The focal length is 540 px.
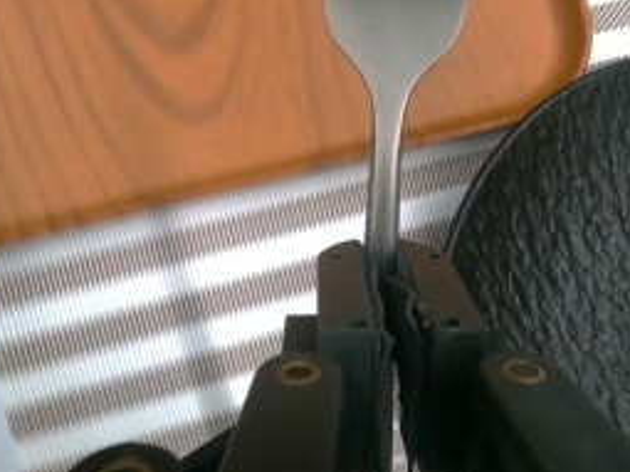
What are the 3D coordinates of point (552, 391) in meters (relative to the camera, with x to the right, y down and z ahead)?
(0.029, 0.019, 0.065)

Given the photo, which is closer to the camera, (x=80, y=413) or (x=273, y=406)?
(x=273, y=406)

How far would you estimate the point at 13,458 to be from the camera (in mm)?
189

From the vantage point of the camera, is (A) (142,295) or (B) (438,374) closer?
(B) (438,374)

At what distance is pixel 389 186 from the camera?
0.342ft

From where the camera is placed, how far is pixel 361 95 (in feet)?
0.667

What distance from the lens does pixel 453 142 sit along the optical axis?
209 millimetres

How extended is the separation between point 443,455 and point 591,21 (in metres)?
0.205

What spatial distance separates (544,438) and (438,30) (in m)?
0.070

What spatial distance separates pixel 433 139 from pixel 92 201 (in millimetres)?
123

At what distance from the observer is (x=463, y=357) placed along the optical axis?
0.248ft

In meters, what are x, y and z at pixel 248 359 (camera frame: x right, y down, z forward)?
(-0.024, 0.046, 0.198)

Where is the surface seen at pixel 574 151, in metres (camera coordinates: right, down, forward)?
(0.095, -0.031, 0.195)

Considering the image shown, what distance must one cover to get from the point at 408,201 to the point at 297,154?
46 mm

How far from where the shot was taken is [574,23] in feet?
0.669

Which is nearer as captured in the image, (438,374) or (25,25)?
(438,374)

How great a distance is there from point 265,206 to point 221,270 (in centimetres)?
2.9

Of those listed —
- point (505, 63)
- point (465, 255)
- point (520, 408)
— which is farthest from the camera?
point (505, 63)

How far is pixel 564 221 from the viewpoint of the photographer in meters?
0.199

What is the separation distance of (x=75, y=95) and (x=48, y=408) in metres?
0.111

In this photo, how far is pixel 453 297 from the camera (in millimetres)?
84

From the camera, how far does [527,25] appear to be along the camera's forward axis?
210 millimetres

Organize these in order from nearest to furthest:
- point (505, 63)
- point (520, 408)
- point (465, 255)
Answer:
point (520, 408) < point (465, 255) < point (505, 63)
